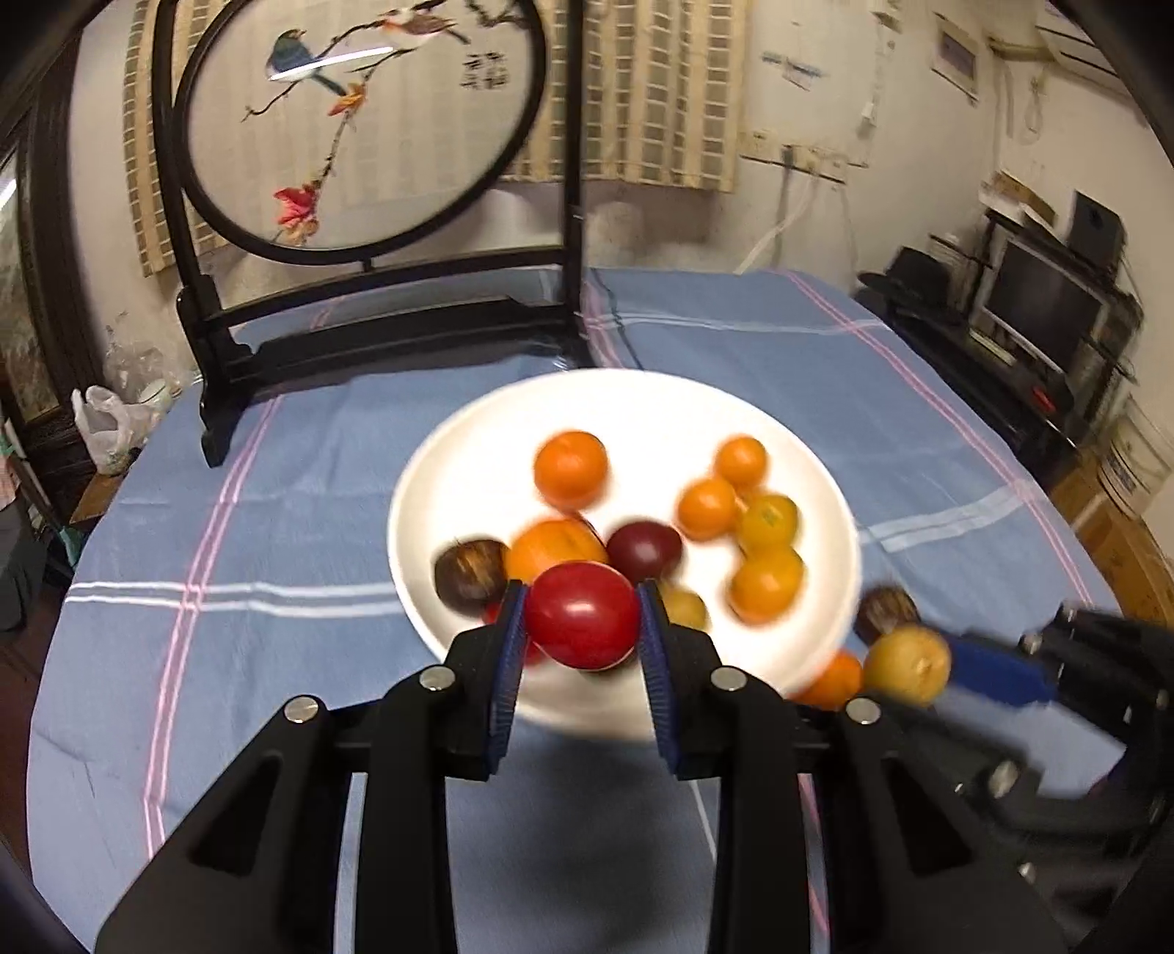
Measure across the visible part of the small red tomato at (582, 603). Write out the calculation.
Physical size ≈ 2.8 cm
Opposite edges: (576, 668), (586, 562)
Size in pixels = √((586 - 576)² + (668 - 562)²) = 106 px
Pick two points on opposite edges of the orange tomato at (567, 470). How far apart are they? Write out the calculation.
Physical size ≈ 4.1 cm
Opposite edges: (533, 470), (607, 470)
Size in pixels = 607 - 533 = 74 px
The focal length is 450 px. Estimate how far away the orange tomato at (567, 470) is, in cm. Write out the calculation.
Distance from the camera = focal length × physical size / size in pixels = 450 × 4.1 / 74 = 24.9 cm
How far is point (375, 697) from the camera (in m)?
0.183
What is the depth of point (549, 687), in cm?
18.1
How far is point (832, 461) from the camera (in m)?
0.313
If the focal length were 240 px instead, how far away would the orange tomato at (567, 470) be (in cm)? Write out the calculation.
Distance from the camera = focal length × physical size / size in pixels = 240 × 4.1 / 74 = 13.3 cm
